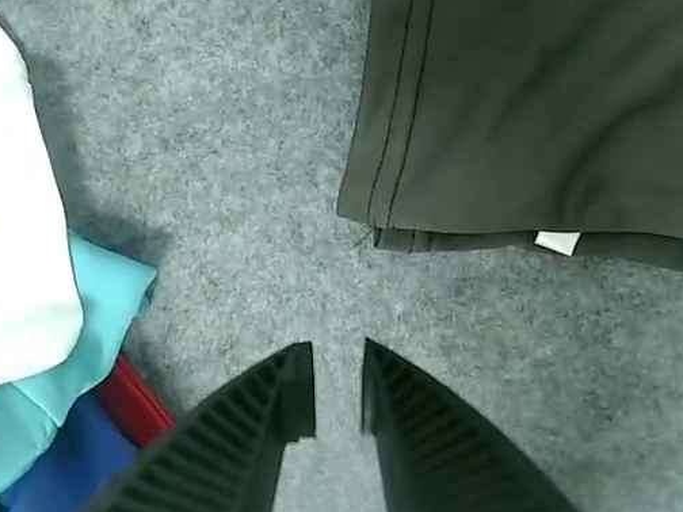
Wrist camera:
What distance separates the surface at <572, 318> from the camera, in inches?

9.0in

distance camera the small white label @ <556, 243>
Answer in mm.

213mm

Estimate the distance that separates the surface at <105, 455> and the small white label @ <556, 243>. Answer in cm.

17.3cm

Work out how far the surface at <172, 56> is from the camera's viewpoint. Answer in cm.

20.8cm

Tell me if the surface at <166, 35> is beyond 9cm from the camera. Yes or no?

yes

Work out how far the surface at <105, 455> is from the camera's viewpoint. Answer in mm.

214mm

